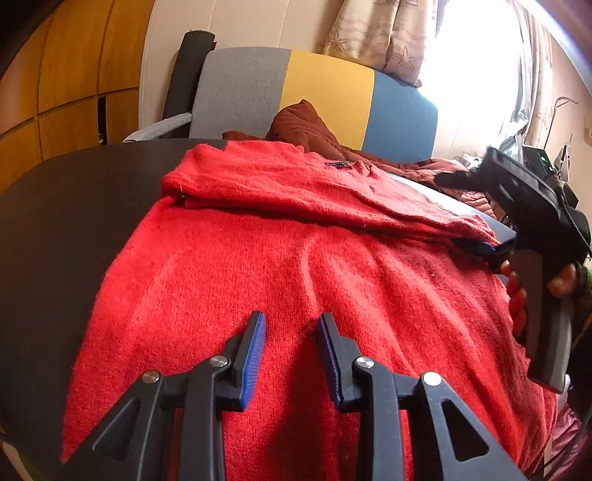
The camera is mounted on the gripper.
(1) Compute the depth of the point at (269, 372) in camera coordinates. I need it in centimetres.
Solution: 9.6 centimetres or so.
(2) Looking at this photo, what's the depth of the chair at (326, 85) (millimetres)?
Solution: Around 748 millimetres.
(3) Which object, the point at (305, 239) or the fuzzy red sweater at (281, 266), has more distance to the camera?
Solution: The point at (305, 239) is deeper.
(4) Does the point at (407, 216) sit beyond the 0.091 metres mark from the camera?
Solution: yes
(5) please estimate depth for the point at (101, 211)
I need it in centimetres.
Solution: The point at (101, 211) sits about 18.4 centimetres away.
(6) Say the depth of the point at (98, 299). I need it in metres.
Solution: It's 0.091 metres away.
